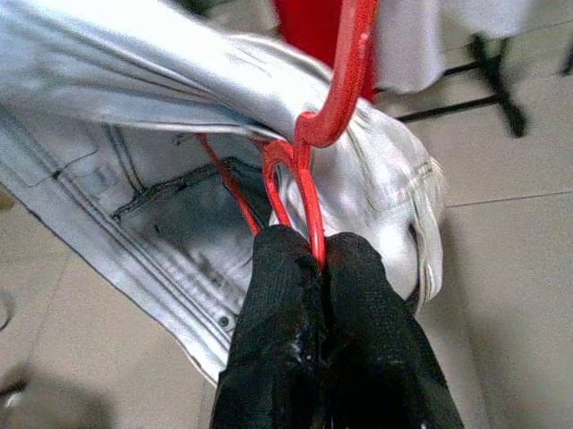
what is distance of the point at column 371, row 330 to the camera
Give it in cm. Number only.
6.1
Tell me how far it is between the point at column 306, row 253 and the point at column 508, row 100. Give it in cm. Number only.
97.1
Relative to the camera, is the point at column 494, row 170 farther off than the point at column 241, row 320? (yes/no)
yes
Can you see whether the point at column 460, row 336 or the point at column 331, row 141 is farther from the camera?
point at column 460, row 336
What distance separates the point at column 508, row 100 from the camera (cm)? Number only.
84.7
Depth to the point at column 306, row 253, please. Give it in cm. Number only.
7.7
